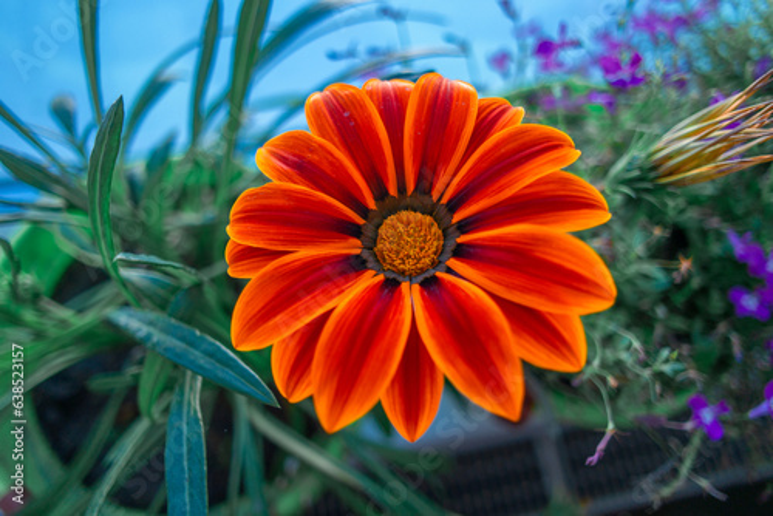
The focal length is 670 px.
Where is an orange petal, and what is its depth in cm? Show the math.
Pixel: (537, 269)
Endpoints: (456, 247), (616, 289)
Apparent span = √((616 - 456)² + (289 - 247)²) = 165 px
Real span ≈ 3.1 cm
Depth = focal length · real span / apparent span = 670 · 3.1 / 165 = 12.6 cm
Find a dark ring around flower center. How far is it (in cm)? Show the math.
Pixel: (415, 207)
Endpoints: (360, 240), (455, 226)
Apparent span = √((455 - 360)² + (240 - 226)²) = 96 px
Real span ≈ 2.1 cm
Depth = focal length · real span / apparent span = 670 · 2.1 / 96 = 14.7 cm
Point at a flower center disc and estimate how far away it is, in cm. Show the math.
Pixel: (408, 243)
Endpoints: (376, 255), (441, 232)
Apparent span = √((441 - 376)² + (255 - 232)²) = 69 px
Real span ≈ 1.5 cm
Depth = focal length · real span / apparent span = 670 · 1.5 / 69 = 14.6 cm
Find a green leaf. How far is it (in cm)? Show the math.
Pixel: (104, 190)
Endpoints: (118, 98), (130, 302)
Apparent span = √((130 - 118)² + (302 - 98)²) = 204 px
Real span ≈ 4.4 cm
Depth = focal length · real span / apparent span = 670 · 4.4 / 204 = 14.5 cm
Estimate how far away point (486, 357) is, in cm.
12.3
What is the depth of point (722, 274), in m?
0.217
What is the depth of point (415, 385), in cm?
13.0
